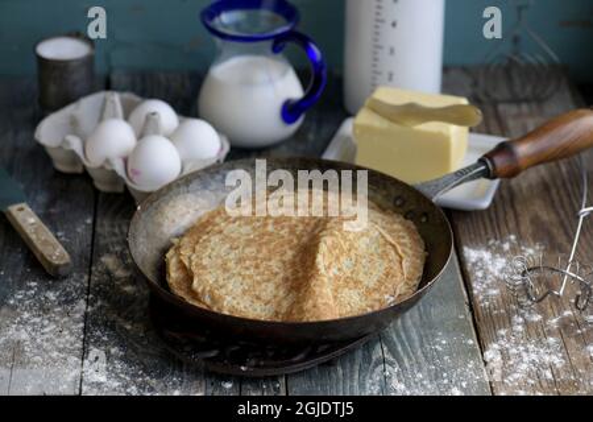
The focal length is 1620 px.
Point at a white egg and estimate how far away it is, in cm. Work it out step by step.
Position in the image: (153, 162)
Edge pixels: (139, 186), (166, 139)
Size in the image = √((166 − 139)² + (186 − 139)²) = 54 px
Actual size ≈ 4.7 cm
Distance = focal length × actual size ÷ size in the image = 1620 × 4.7 ÷ 54 = 141.0 cm
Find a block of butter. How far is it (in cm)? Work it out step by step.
Position in the image: (410, 141)
Edge pixels: (355, 132), (467, 145)
Size in the image = √((467 − 355)² + (145 − 132)²) = 113 px
Actual size ≈ 9.8 cm
Distance = focal length × actual size ÷ size in the image = 1620 × 9.8 ÷ 113 = 140.5 cm
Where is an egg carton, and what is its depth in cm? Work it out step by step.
Position in the image: (81, 128)
Edge pixels: (36, 128), (222, 161)
Size in the image = √((222 − 36)² + (161 − 128)²) = 189 px
Actual size ≈ 17.0 cm
Distance = focal length × actual size ÷ size in the image = 1620 × 17.0 ÷ 189 = 145.7 cm
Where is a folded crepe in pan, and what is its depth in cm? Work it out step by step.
Position in the image: (295, 264)
Edge pixels: (169, 267), (422, 261)
Size in the image = √((422 − 169)² + (267 − 261)²) = 253 px
Actual size ≈ 19.5 cm
Distance = focal length × actual size ÷ size in the image = 1620 × 19.5 ÷ 253 = 124.9 cm
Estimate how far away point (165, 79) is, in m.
1.63
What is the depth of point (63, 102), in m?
1.53
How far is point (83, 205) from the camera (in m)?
1.42
